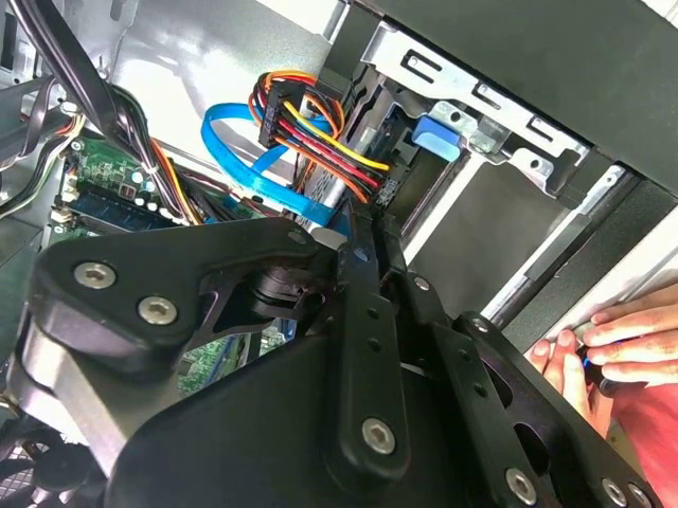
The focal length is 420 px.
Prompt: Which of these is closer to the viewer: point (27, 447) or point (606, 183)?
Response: point (606, 183)

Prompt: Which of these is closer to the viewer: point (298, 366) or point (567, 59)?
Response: point (298, 366)

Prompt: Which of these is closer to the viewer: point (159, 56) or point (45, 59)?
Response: point (45, 59)

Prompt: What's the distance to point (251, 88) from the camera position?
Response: roughly 28.6 cm

